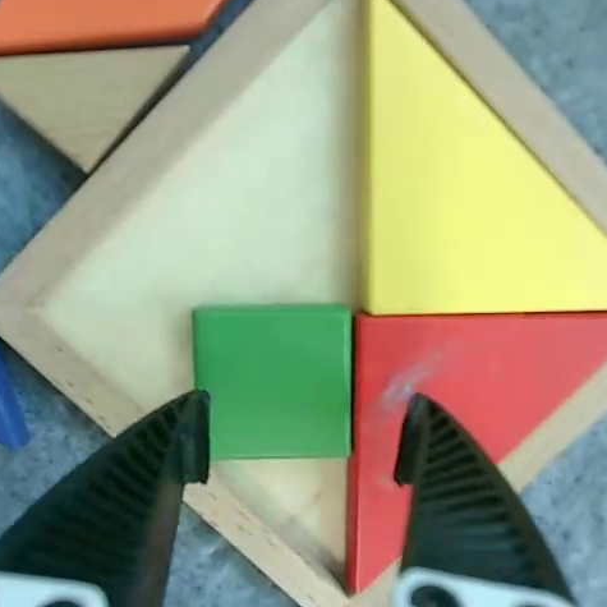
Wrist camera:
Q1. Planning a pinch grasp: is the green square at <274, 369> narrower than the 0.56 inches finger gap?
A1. No

